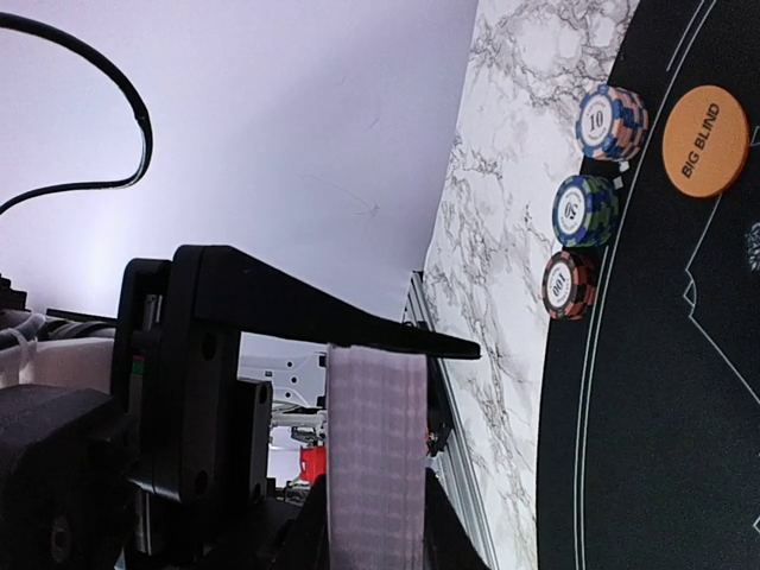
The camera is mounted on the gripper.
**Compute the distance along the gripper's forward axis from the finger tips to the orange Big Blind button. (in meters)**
0.073 m.

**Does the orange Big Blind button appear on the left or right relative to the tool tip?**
Right.

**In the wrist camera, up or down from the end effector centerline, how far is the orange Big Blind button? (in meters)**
Up: 0.086 m.

